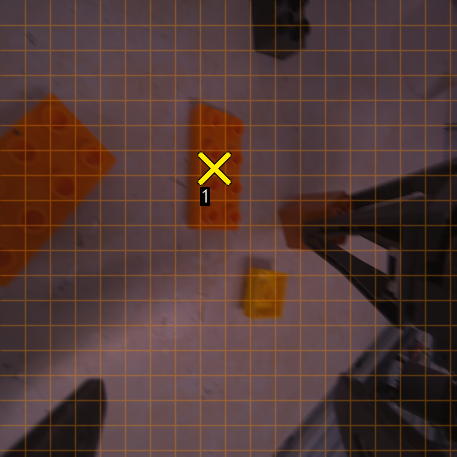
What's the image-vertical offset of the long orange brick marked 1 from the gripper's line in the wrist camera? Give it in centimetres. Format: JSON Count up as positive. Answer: {"up_cm": 6}
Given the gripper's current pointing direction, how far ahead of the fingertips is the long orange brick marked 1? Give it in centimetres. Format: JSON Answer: {"result_cm": 8}
